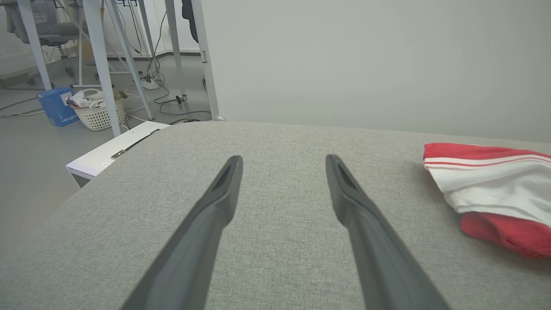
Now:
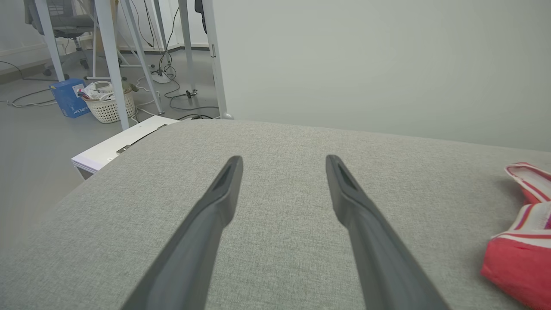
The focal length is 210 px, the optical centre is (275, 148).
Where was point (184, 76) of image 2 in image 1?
[173, 82]
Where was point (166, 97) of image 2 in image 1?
[156, 103]
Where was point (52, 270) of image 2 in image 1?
[71, 257]
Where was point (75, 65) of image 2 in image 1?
[60, 73]
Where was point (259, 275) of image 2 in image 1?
[259, 248]
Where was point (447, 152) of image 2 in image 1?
[420, 142]
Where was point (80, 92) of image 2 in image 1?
[69, 100]
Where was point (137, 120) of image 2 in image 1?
[128, 127]
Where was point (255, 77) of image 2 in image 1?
[246, 80]
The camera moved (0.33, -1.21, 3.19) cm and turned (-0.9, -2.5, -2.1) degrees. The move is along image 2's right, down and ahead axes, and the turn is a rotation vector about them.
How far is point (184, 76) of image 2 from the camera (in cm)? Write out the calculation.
Same point in image 1: (173, 82)
Lens distortion: small
Without the rotation = (173, 82) rotated by (0.9, 2.5, 2.1) degrees = (186, 76)
Disparity in x = 186 − 184 = 2 px, too small to triangulate
Depth by eye ≈ 187.0 cm
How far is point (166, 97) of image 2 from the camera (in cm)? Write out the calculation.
Same point in image 1: (156, 103)
Lens distortion: small
Without the rotation = (156, 103) rotated by (0.9, 2.5, 2.1) degrees = (169, 97)
Disparity in x = 169 − 166 = 3 px, too small to triangulate
Depth by eye ≈ 147.9 cm
